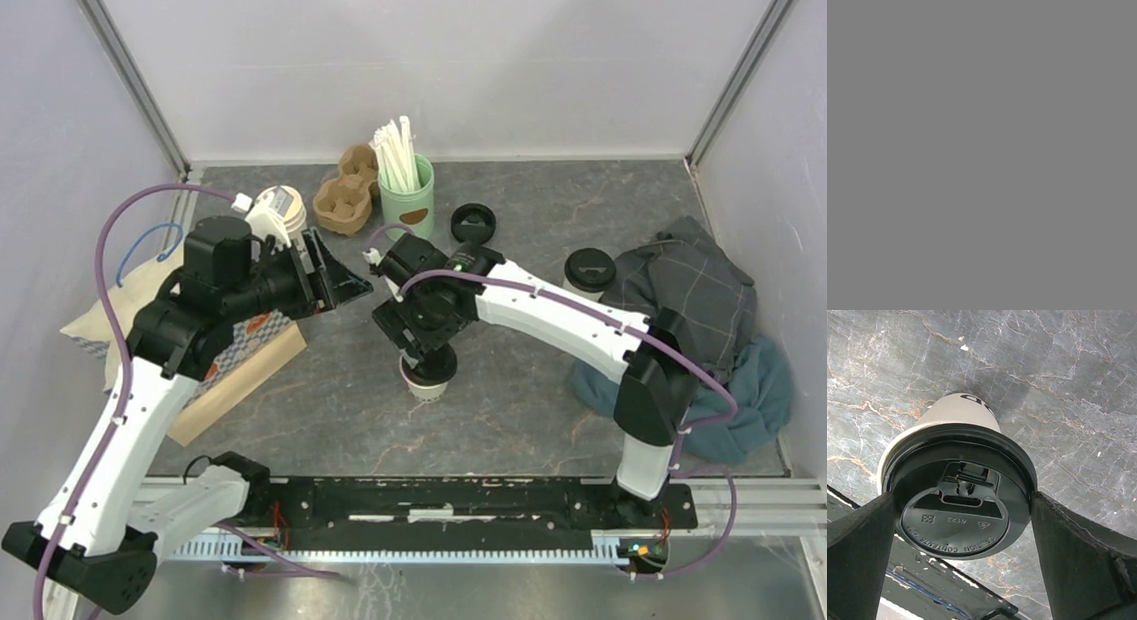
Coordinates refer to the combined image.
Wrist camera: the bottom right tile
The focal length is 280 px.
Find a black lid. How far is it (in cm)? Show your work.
Location: (961, 504)
Edge pixels: (892, 491), (1034, 491)
Size in pixels = 1034 - 892 = 142 px
Actual size ≈ 7.4 cm
Distance from the camera = focal length * actual size / size in pixels = 280 * 7.4 / 142 = 14.6 cm
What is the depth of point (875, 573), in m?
0.11
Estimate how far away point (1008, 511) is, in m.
0.15
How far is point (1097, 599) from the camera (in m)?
0.07
